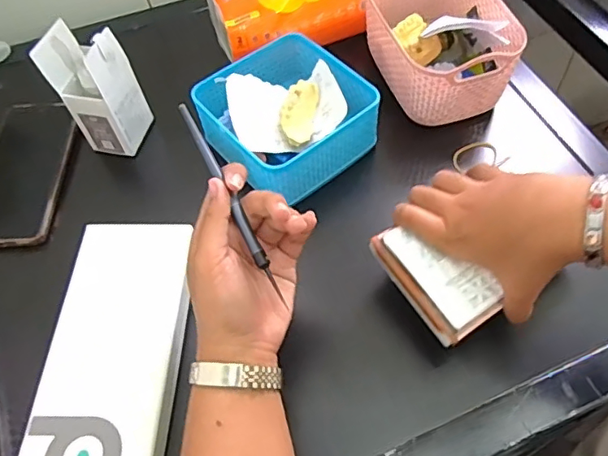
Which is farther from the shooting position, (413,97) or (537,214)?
(413,97)

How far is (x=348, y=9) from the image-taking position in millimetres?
568

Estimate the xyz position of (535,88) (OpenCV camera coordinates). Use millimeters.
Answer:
(243, -147, 548)

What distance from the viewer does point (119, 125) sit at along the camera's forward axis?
0.501m

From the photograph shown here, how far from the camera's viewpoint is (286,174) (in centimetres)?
45.2

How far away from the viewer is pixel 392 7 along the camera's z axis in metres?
0.565

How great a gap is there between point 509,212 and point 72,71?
0.389 m

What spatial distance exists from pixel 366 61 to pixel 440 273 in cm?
28.6

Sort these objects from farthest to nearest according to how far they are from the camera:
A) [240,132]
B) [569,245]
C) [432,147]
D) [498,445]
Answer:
1. [432,147]
2. [240,132]
3. [498,445]
4. [569,245]

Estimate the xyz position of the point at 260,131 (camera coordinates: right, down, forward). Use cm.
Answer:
(-3.8, -8.8, 48.6)

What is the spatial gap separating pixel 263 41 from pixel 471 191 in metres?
0.289

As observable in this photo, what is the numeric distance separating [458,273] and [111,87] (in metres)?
0.335

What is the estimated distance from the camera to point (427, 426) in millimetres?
421

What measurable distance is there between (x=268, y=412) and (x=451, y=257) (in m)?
0.166

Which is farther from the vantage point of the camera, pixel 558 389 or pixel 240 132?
pixel 240 132

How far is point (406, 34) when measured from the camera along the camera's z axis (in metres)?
0.541

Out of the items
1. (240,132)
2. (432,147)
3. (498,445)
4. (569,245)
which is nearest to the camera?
(569,245)

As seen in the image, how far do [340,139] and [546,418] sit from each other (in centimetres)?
27.5

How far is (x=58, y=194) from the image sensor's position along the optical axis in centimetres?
51.5

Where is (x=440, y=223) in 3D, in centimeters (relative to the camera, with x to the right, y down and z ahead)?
(9.9, -0.4, 38.3)

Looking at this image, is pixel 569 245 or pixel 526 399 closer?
pixel 569 245

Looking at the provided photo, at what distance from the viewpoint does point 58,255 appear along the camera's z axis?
1.618 feet

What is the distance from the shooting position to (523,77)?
1.823 feet
